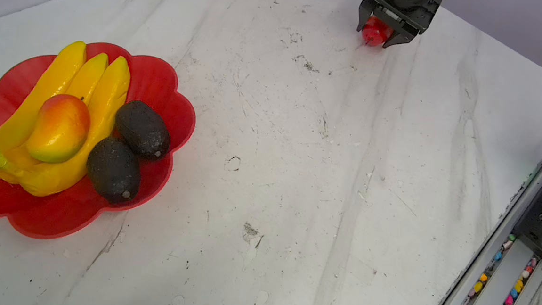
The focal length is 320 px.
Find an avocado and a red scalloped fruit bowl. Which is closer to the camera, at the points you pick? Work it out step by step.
Avocado: pixel (138, 122), depth ~ 36.0 cm
Red scalloped fruit bowl: pixel (53, 216), depth ~ 32.6 cm
Comparison: 32.6 < 36.0
Closer: red scalloped fruit bowl
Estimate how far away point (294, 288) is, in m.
0.334
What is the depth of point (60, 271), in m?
0.325
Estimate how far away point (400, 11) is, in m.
0.448
